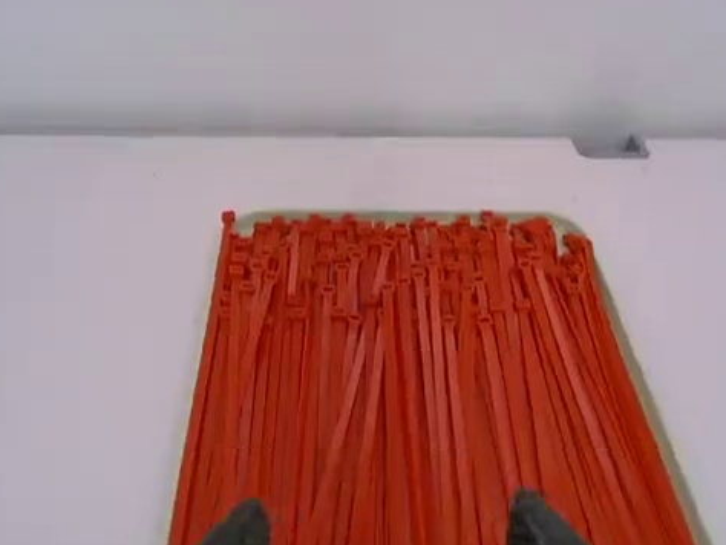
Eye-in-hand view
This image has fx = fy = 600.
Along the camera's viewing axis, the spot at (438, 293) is 15.1 inches out.
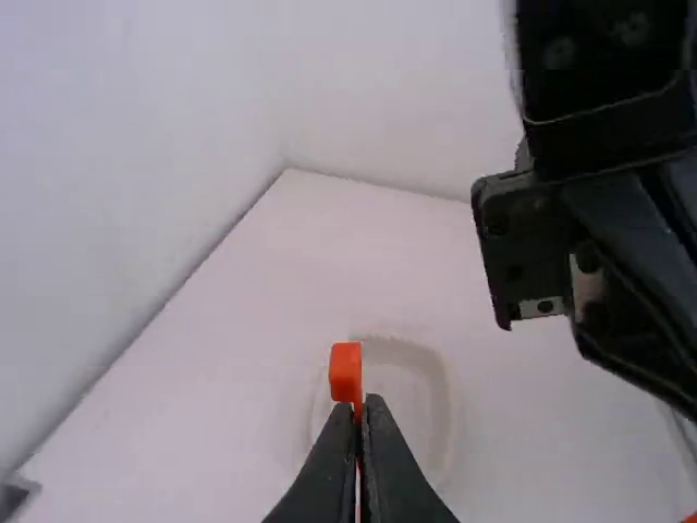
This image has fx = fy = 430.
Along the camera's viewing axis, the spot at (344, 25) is 32.1 inches out.
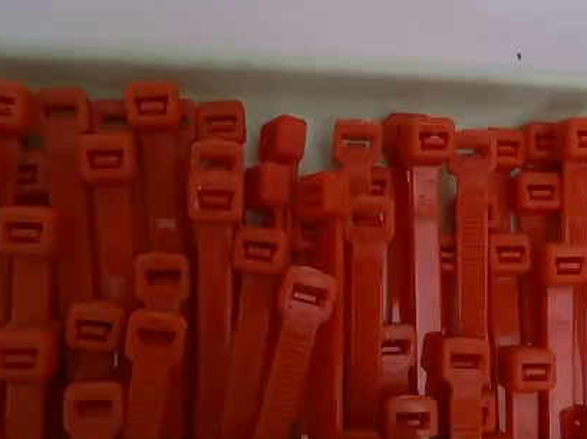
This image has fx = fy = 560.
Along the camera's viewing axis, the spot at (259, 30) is 4.7 inches out.
